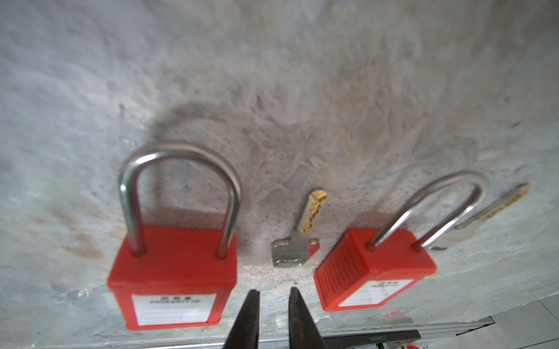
By my estimate, the surface at 254,64 is 4.5cm from the camera.
Measured from the camera, the surface at 399,138 is 6.6cm away.
Between the surface at 351,135 and the surface at 324,244, the one that comes first in depth is the surface at 351,135.
Relative to the camera, the surface at 189,290 sits at a depth of 6.3cm.
The camera sees the surface at 201,223 at a depth of 7.4cm.
